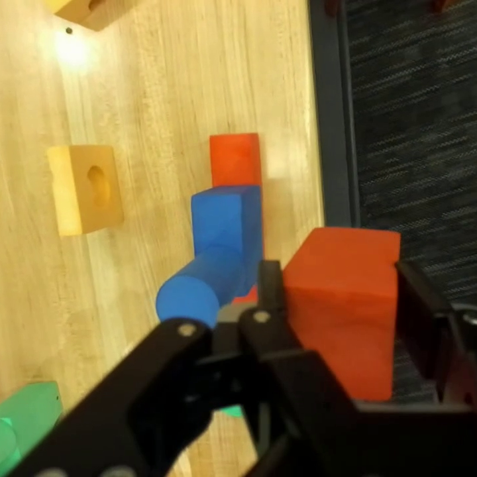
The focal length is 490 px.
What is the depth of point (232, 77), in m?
0.432
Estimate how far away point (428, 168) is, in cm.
135.5
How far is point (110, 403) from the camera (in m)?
0.091
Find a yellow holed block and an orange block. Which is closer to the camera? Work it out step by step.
Yellow holed block: at (87, 196), depth: about 41.6 cm
Orange block: at (340, 279), depth: about 15.4 cm
Depths: 15.4 < 41.6
Closer: orange block
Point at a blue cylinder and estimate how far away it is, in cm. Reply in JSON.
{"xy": [202, 287], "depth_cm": 26.9}
